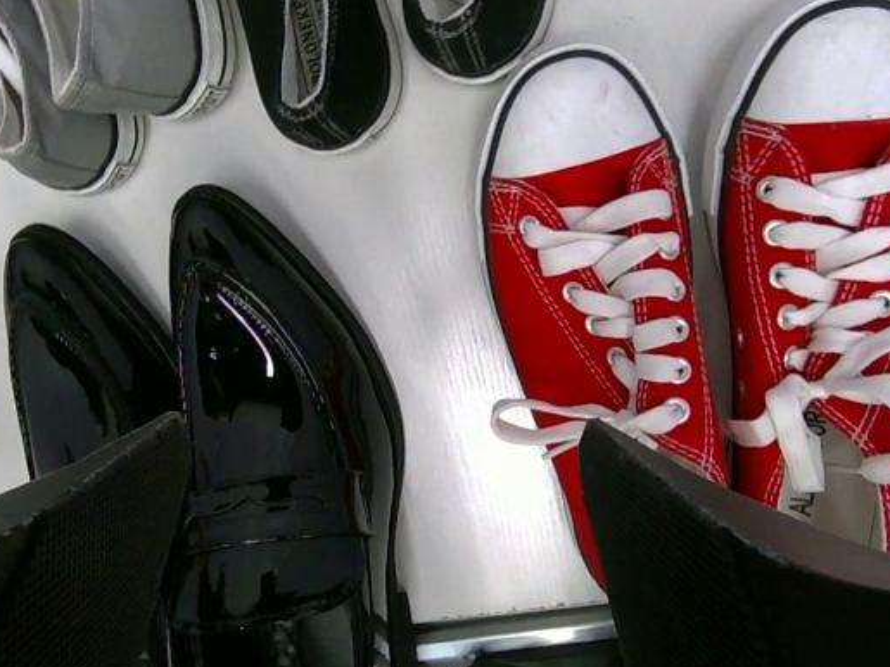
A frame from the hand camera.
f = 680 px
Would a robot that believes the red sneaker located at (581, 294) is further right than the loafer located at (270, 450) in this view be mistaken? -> No.
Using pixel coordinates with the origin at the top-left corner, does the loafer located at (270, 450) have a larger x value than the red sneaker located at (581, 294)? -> No.
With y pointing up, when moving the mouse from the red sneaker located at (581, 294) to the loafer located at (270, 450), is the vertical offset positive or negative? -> Negative.
